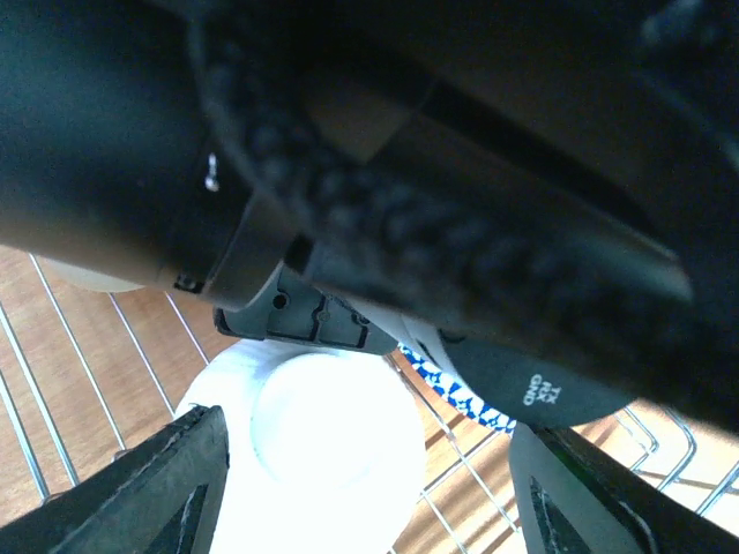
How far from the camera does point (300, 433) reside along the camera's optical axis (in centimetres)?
16.8

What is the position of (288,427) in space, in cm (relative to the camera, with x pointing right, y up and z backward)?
(-2.9, -5.7, -16.7)

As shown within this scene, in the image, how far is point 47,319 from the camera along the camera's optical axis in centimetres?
29.6

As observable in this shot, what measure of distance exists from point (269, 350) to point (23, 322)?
0.708 ft

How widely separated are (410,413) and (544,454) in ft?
0.388

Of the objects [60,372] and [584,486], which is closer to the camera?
[584,486]

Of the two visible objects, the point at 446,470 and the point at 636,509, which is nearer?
the point at 636,509

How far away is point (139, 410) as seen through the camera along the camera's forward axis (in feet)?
0.908

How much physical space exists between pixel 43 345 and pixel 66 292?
3.7 cm

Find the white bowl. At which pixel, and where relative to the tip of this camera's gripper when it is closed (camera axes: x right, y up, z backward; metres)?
(319,444), offset (-0.018, -0.031, -0.074)

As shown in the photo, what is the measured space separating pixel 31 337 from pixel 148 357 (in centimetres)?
7.7

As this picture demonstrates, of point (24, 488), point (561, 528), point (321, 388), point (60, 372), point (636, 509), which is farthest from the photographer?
point (60, 372)

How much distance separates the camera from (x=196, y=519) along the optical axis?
81 mm

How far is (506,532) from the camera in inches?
10.32

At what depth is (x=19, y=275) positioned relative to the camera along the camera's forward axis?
30.7 centimetres

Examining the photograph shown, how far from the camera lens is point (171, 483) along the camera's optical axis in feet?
0.232

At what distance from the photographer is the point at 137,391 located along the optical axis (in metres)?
0.281

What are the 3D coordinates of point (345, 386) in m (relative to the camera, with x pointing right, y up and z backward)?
(-0.008, -0.044, -0.177)
